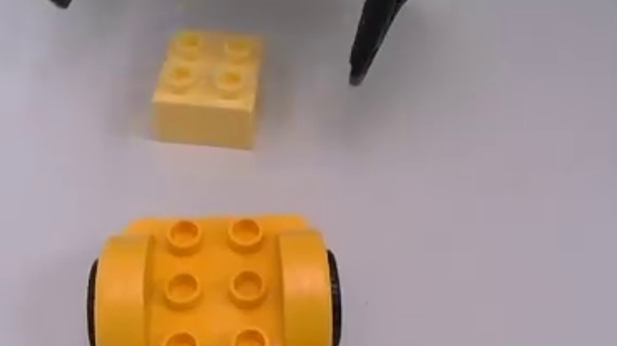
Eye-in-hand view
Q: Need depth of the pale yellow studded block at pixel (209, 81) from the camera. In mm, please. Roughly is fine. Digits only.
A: 215
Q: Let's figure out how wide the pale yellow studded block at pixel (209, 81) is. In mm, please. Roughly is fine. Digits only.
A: 32
